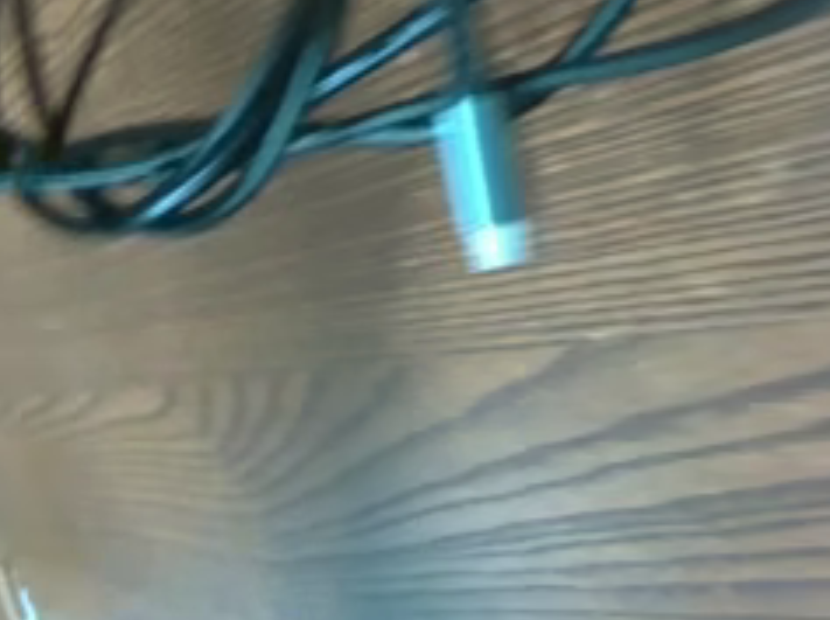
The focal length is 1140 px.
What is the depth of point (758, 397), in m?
0.232
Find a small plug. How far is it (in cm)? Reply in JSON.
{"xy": [478, 152], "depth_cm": 26.4}
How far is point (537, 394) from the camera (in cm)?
28.9
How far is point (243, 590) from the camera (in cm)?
50.6
